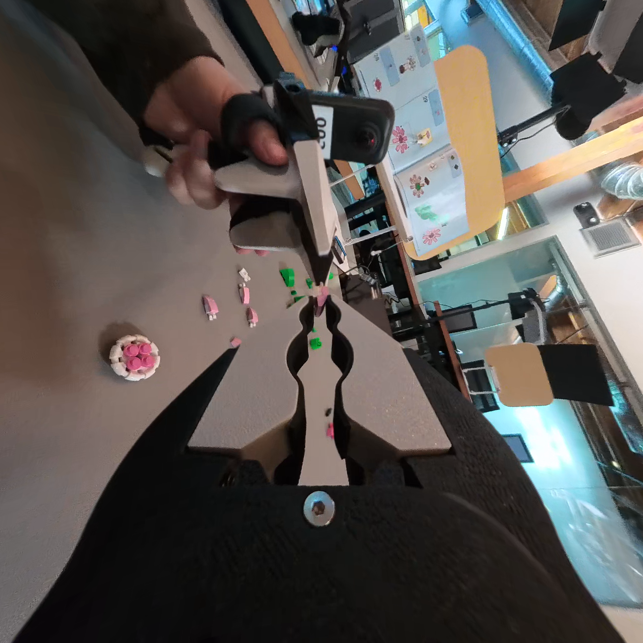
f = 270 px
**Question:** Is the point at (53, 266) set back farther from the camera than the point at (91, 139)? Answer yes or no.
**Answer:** no

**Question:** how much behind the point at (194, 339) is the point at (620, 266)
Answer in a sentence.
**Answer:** Along the optical axis, the point at (620, 266) is offset behind the point at (194, 339) by 2.81 metres.

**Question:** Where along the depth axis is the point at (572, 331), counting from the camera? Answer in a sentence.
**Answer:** Seen from the camera, the point at (572, 331) lies at a depth of 3.57 metres.

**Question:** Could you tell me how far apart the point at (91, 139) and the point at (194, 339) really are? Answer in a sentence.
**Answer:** Going straight from the point at (91, 139) to the point at (194, 339) covers 0.15 metres.

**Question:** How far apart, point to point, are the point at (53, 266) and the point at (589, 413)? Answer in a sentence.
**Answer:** The point at (53, 266) and the point at (589, 413) are 4.38 metres apart.

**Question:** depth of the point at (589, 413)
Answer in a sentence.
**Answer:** From the lens, the point at (589, 413) is about 3.01 metres away.

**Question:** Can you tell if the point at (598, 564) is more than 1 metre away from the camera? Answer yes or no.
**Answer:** yes

